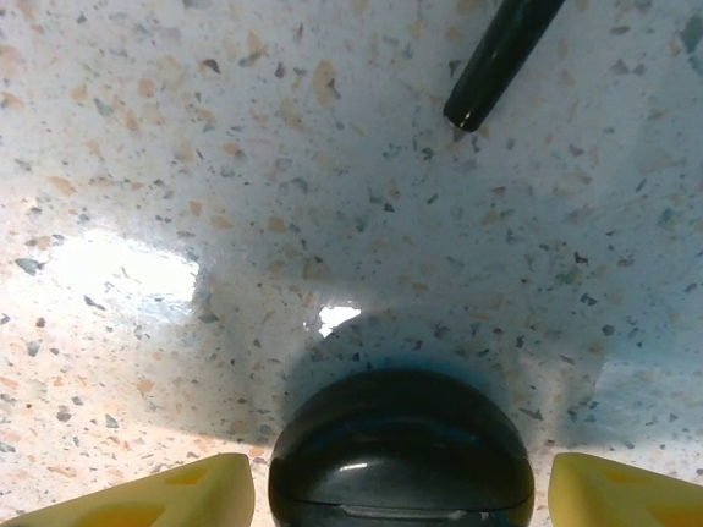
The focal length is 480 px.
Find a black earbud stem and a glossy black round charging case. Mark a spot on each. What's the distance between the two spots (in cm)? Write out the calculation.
Black earbud stem: at (501, 61), depth ~ 5.9 cm
Glossy black round charging case: at (401, 477), depth ~ 7.7 cm
Offset in the image plane ~ 6.0 cm
Depth offset = 7.7 - 5.9 = 1.8 cm
Straight-line distance = sqrt(offset in the image plane**2 + depth offset**2) = sqrt(6.0**2 + 1.8**2) = 6.3 cm
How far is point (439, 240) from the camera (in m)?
0.08
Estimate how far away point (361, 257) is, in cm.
8.1
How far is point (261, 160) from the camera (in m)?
0.07
